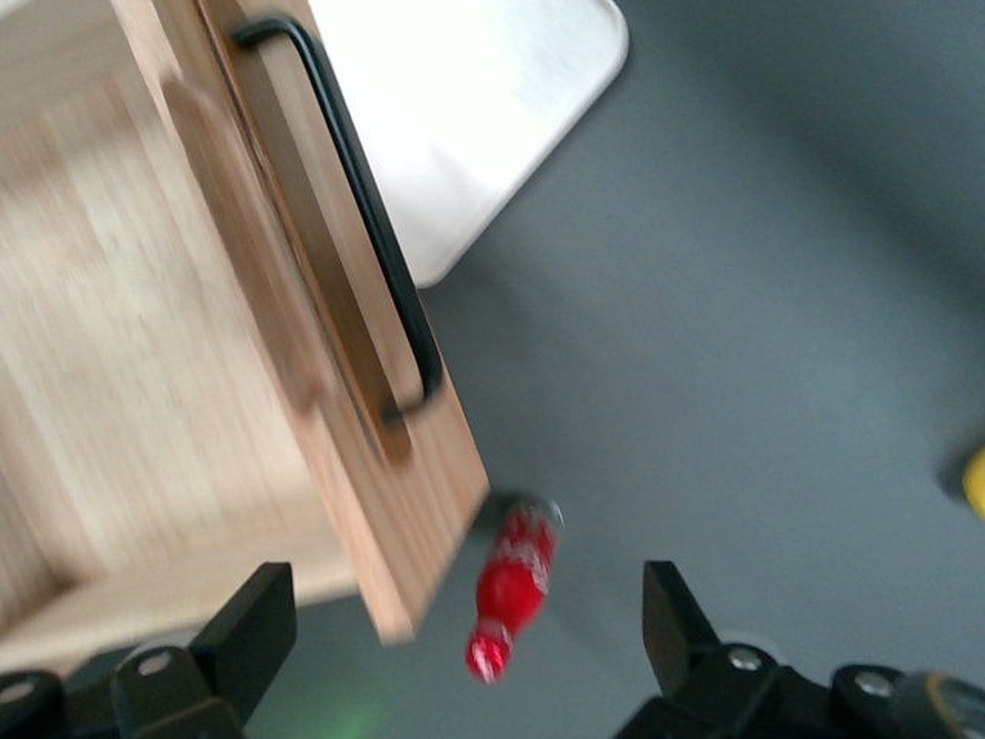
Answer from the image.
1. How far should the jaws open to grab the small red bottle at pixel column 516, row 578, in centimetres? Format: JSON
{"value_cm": 5.1}
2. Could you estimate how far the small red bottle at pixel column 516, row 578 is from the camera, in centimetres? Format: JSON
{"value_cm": 43.4}
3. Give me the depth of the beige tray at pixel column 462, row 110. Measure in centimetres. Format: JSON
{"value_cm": 47.0}
